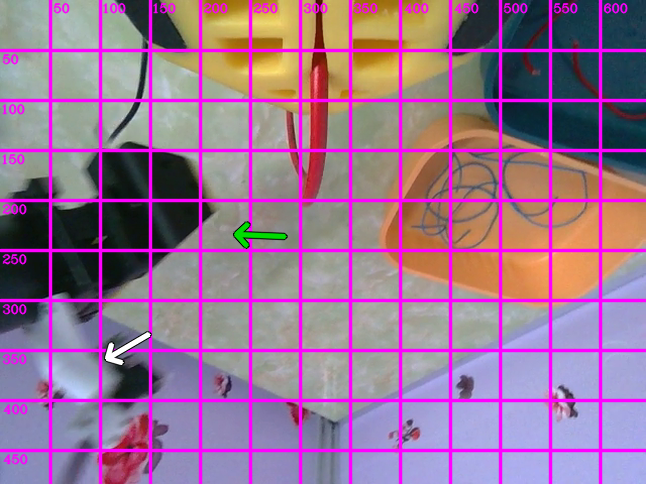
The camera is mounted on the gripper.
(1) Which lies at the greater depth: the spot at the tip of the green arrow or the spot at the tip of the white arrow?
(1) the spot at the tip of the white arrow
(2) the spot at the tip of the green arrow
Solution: (2)
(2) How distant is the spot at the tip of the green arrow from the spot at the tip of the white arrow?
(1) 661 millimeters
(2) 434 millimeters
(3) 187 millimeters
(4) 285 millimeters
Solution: (4)
